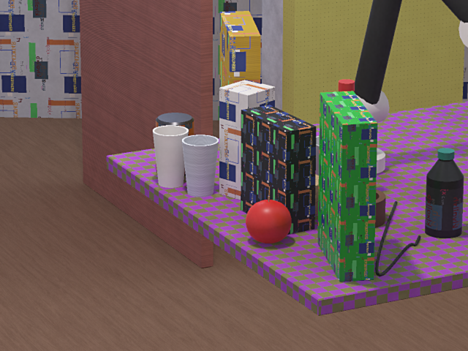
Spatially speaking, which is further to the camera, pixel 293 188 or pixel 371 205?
pixel 293 188

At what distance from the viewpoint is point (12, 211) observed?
646.1 cm

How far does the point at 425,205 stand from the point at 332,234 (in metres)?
0.252

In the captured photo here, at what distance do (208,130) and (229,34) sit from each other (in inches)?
71.02

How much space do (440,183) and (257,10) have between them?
3.424 meters

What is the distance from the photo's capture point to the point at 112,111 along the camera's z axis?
252.76 inches

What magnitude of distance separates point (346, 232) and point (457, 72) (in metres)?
2.468

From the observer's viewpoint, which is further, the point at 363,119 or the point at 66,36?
the point at 66,36

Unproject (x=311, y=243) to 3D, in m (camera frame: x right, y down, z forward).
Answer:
(0.138, 0.121, 3.855)

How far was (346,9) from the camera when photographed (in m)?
5.827

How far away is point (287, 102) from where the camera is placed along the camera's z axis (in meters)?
5.870

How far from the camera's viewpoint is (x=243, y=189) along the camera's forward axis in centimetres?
400.0

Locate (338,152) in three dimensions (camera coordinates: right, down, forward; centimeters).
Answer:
(17.4, -3.8, 363.7)

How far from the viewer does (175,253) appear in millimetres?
6129

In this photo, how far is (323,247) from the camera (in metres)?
3.804

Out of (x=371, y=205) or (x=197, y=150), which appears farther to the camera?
(x=197, y=150)

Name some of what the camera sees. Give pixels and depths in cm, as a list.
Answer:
- cup (170, 155): 411.8 cm

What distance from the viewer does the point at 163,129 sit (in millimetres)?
4161
